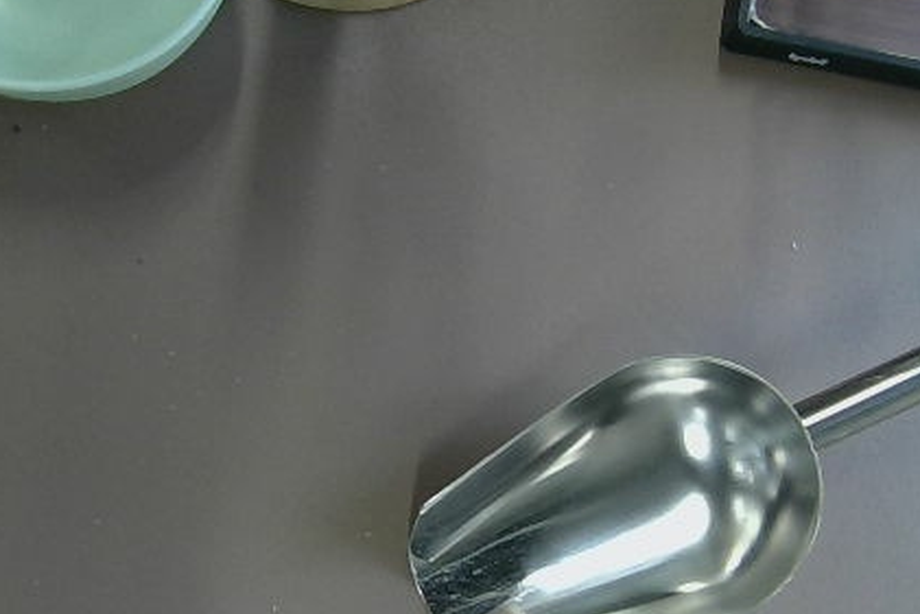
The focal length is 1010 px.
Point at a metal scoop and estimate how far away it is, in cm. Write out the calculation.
Pixel: (626, 516)
Edges: (677, 357), (795, 567)
Apparent span = sqrt((795 - 677)^2 + (567 - 357)^2) = 241 px
True span: about 8.4 cm
Distance from the camera = focal length * true span / apparent span = 1010 * 8.4 / 241 = 35.2 cm
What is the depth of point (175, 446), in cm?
37.1
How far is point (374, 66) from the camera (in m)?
0.39
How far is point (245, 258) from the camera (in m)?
0.38
